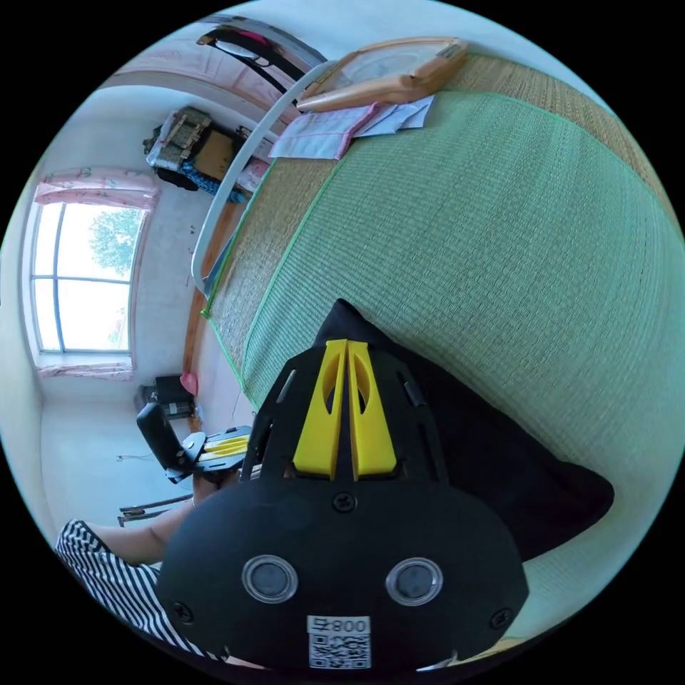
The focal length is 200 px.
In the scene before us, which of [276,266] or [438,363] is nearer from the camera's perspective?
[438,363]

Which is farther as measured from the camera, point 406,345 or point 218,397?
point 218,397

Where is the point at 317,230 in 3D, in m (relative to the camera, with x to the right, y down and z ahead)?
(-0.065, -0.267, 0.409)

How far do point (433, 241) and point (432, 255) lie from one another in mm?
24

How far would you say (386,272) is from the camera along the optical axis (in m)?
0.321

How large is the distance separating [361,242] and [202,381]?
12.849ft

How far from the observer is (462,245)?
0.248 m

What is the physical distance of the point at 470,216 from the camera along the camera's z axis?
0.235 metres

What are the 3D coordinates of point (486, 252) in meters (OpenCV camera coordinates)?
(0.201, -0.139, 0.229)

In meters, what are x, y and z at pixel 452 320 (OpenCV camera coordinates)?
(0.152, -0.041, 0.265)

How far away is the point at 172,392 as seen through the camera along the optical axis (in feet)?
10.149

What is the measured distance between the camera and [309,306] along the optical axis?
16.23 inches

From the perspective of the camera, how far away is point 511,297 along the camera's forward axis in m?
0.213

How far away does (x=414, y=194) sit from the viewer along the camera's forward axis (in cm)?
28.2

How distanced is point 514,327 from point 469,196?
217mm

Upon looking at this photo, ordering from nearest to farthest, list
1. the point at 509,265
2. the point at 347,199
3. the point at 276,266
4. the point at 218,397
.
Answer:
the point at 509,265 < the point at 347,199 < the point at 276,266 < the point at 218,397

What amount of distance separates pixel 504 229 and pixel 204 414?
14.113 ft

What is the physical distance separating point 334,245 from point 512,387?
1.322 feet

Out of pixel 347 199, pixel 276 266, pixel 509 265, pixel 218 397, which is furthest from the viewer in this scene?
pixel 218 397

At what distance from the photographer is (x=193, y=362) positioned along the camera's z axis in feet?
11.234

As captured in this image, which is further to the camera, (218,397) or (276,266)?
(218,397)

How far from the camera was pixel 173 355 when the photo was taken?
3.264 meters

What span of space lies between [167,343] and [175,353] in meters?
0.299
